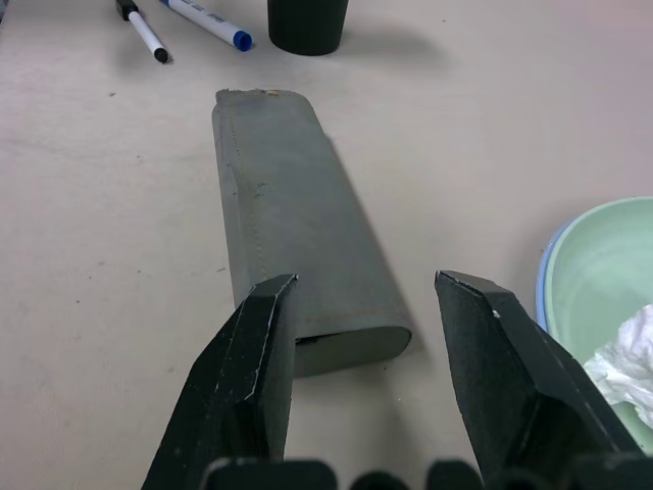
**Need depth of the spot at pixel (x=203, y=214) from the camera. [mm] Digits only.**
197

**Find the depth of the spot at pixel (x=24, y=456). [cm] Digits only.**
12.1

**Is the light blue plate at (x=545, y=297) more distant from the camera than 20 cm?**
no

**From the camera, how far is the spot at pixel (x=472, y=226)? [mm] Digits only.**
208

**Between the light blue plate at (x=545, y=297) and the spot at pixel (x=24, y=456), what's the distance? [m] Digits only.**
0.179

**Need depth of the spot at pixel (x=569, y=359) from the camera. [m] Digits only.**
0.067

